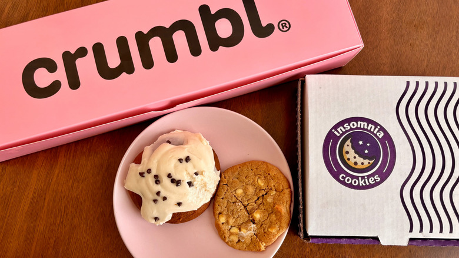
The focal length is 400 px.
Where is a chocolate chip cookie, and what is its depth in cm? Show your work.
Location: (252, 205)
Endpoints: (243, 249), (260, 162)
Size in the image = sqrt((260 - 243)**2 + (249 - 162)**2) = 89 px
Actual size ~ 8.6 cm
Depth = focal length * actual size / size in the image = 400 * 8.6 / 89 = 38.7 cm
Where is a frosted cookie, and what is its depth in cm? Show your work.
Location: (173, 178)
Endpoints: (142, 216), (205, 139)
Size in the image = sqrt((205 - 142)**2 + (216 - 139)**2) = 99 px
Actual size ~ 9.3 cm
Depth = focal length * actual size / size in the image = 400 * 9.3 / 99 = 37.6 cm
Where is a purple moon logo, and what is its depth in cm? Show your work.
Location: (359, 153)
Endpoints: (330, 129), (387, 177)
Size in the image = sqrt((387 - 330)**2 + (177 - 129)**2) = 75 px
Actual size ~ 6.8 cm
Depth = focal length * actual size / size in the image = 400 * 6.8 / 75 = 36.3 cm
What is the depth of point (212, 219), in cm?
40.3
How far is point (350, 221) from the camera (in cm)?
36.0
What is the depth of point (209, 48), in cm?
38.1
